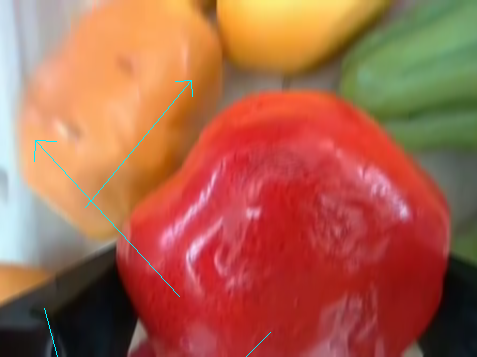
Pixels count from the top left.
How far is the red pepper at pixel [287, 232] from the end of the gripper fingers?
The distance separating the red pepper at pixel [287, 232] from the fingertips is 0.043 m.

